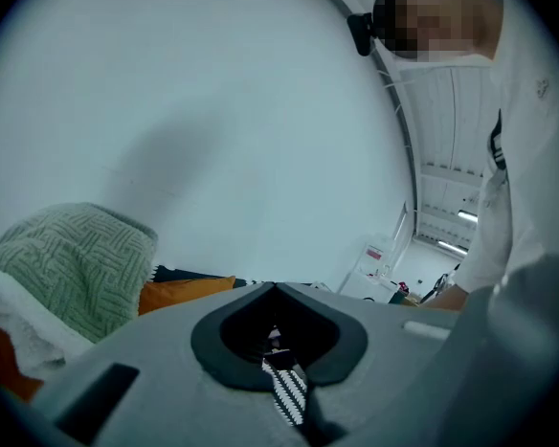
Question: More than 2000 millimeters between the camera and point column 378, row 168?
Answer: No

Question: More than 3000 millimeters between the camera and point column 363, row 228?
Answer: No

Question: More than 1000 millimeters between the camera and point column 272, row 118?
Answer: No

Question: More than 200 millimeters between the camera and point column 227, row 145?
Answer: Yes

Question: More than 600 millimeters between the camera and point column 337, row 137?
Answer: Yes

